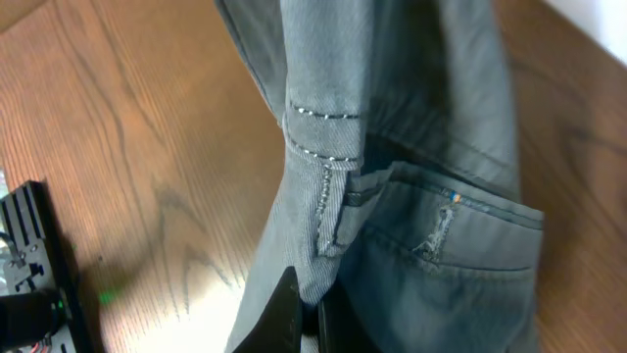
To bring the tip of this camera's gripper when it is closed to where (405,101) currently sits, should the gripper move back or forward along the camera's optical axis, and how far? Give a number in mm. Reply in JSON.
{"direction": "forward", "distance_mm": 70}

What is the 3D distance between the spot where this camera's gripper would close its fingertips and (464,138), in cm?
12.4

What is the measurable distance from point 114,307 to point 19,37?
0.551 metres

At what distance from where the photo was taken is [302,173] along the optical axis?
0.224ft

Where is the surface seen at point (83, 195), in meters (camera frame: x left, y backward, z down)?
(0.345, -0.479, 0.031)

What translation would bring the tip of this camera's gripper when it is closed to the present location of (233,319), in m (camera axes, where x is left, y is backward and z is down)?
(0.094, -0.293, 0.141)

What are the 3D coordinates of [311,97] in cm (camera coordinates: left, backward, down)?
(0.0, -6.5, -1.6)

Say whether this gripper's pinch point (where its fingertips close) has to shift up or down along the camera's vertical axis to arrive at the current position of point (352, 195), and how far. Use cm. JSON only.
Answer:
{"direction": "up", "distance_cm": 3.1}

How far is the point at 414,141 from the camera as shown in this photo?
171 mm

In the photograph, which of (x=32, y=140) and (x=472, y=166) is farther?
(x=32, y=140)

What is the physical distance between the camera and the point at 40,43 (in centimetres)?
58.1

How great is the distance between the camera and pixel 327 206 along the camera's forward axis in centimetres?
6.6

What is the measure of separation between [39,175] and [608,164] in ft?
2.561

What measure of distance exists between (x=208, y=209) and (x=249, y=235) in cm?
7.1

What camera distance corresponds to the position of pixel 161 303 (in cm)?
41.3

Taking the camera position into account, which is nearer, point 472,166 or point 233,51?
point 472,166

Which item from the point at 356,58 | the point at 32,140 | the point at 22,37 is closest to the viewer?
the point at 356,58

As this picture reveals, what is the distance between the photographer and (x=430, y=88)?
16.4cm

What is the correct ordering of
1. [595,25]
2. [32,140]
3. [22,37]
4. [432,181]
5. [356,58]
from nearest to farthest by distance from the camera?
[356,58], [432,181], [595,25], [32,140], [22,37]

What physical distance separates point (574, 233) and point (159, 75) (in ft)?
1.949

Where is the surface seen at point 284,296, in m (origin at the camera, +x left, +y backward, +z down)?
(0.006, -0.072, 0.028)

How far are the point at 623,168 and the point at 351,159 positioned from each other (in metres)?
0.431

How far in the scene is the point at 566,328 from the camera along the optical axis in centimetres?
31.8

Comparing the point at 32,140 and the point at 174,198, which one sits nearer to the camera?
the point at 174,198

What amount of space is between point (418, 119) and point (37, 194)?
0.575 metres

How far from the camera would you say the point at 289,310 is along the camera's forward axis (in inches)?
2.61

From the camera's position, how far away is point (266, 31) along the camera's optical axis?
0.133 meters
